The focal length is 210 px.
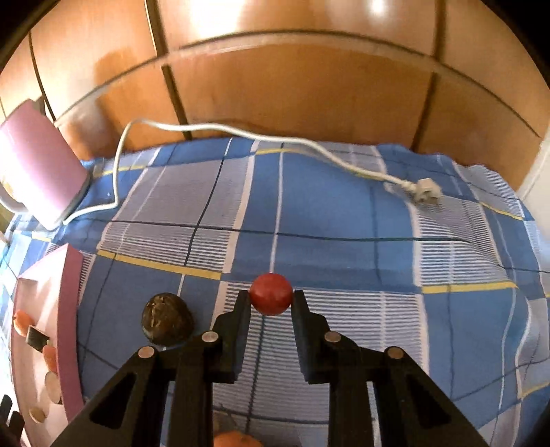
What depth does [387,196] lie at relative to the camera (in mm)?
178

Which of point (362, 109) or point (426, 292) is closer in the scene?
point (426, 292)

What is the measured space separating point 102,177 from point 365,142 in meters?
0.46

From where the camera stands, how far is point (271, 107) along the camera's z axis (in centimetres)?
26.4

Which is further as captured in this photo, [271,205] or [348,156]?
[348,156]

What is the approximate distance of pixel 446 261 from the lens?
145 millimetres

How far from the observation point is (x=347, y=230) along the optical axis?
0.19 m

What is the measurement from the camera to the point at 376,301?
152 mm

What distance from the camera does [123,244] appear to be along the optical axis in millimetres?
197

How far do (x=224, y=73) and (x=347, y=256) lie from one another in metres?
0.28

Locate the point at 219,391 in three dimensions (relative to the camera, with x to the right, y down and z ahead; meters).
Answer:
(-0.037, 0.111, 0.122)

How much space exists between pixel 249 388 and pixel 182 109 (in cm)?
37.5

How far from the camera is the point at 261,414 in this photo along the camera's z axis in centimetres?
11.2

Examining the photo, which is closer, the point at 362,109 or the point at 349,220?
the point at 349,220

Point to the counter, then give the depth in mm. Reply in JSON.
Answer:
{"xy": [344, 213], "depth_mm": 189}

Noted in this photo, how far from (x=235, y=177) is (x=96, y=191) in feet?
0.85

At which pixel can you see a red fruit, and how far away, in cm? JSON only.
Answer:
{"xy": [271, 294], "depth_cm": 10.4}

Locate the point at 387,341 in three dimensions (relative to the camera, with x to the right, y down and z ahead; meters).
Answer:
(0.092, 0.079, 0.133)

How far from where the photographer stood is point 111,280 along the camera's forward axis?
0.568ft
